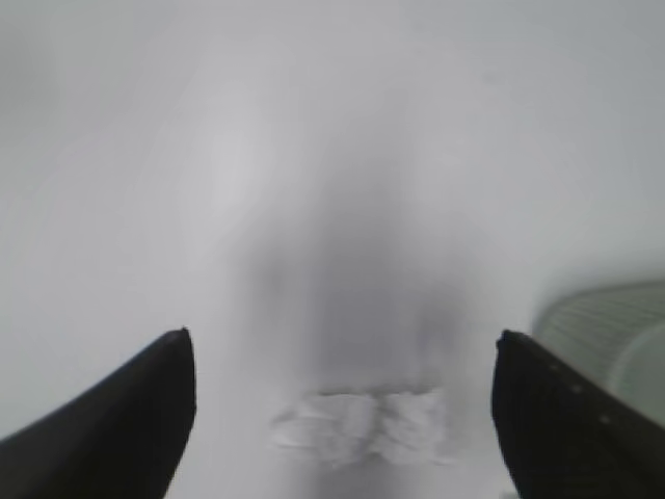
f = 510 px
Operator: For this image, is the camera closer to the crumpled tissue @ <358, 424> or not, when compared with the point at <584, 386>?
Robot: no
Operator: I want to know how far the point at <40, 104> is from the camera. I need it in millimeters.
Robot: 265 millimeters
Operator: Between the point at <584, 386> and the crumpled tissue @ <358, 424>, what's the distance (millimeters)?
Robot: 208 millimeters
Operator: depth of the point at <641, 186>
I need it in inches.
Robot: 11.7 inches
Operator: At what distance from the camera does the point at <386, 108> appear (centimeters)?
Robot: 28.1 centimeters
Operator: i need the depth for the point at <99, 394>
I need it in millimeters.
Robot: 88 millimeters
